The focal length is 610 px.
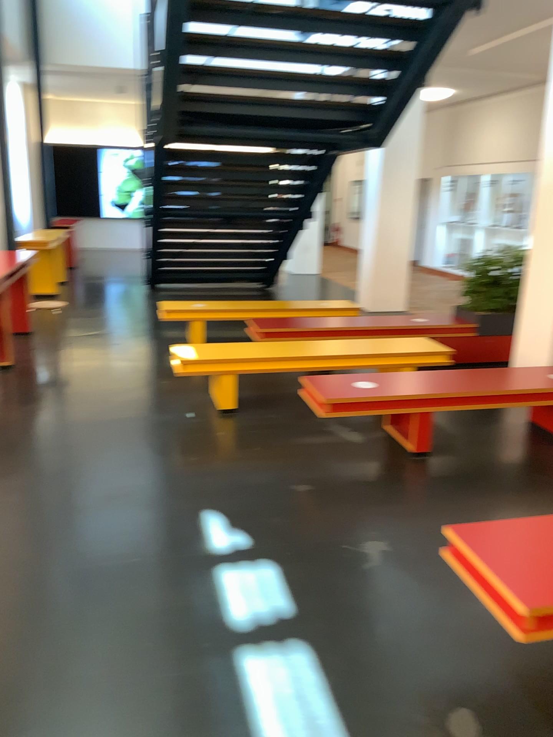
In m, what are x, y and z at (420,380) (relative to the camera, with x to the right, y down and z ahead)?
(0.98, 0.13, 4.14)

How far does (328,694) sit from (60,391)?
3557 mm

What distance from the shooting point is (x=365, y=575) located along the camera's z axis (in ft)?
8.93

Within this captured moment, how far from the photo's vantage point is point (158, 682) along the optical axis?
209 centimetres

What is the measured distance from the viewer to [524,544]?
2139mm

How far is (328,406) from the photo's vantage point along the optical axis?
3.80 metres

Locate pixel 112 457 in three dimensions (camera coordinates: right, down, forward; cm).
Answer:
(-102, 61, 383)

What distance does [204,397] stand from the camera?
4934mm

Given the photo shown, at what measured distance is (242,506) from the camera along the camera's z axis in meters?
3.31

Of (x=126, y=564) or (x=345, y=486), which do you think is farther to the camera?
(x=345, y=486)

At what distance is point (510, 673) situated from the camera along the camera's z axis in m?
2.17

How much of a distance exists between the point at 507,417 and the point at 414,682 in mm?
2929

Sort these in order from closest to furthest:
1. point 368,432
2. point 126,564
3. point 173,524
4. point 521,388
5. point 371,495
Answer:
point 126,564 < point 173,524 < point 371,495 < point 521,388 < point 368,432

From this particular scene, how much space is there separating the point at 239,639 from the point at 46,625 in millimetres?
743

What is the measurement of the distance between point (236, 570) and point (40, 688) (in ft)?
3.05

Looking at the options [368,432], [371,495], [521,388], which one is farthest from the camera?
[368,432]

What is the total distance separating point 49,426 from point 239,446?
136 cm

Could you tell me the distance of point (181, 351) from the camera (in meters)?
4.77

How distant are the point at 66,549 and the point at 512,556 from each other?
194 centimetres

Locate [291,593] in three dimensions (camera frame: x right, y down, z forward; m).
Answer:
(0.07, 0.98, 2.59)

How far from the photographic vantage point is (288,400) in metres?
4.97

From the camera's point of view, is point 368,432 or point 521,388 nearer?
point 521,388
